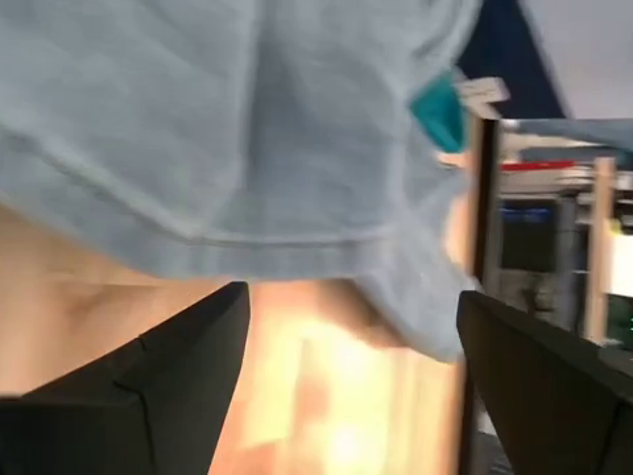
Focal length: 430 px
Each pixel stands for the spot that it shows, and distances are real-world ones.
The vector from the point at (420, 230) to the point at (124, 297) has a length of 8.9 inches.
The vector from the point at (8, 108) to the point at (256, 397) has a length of 6.6 inches.
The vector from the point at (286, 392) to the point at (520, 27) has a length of 10.6 inches.
